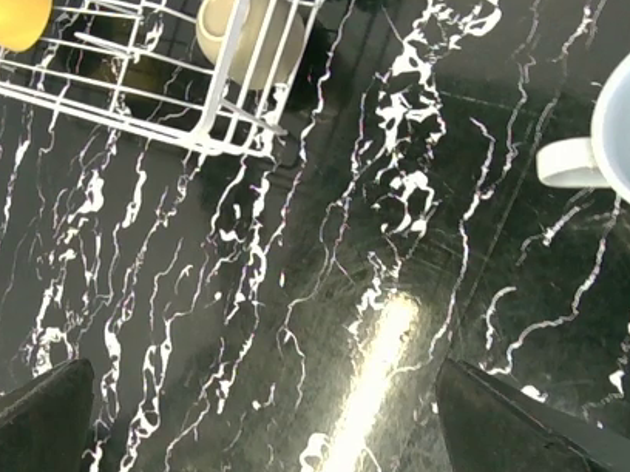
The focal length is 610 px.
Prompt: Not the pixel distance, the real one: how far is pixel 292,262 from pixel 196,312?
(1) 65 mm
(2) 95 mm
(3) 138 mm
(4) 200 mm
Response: (2) 95 mm

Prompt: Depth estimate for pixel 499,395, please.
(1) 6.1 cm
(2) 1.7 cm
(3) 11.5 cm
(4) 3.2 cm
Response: (3) 11.5 cm

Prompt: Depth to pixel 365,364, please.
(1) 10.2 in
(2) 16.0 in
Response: (2) 16.0 in

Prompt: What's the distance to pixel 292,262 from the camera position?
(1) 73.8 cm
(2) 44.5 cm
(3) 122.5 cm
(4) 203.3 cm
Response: (2) 44.5 cm

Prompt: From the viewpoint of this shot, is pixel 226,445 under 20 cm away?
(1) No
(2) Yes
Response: (1) No

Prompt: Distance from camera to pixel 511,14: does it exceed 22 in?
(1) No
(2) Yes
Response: (1) No

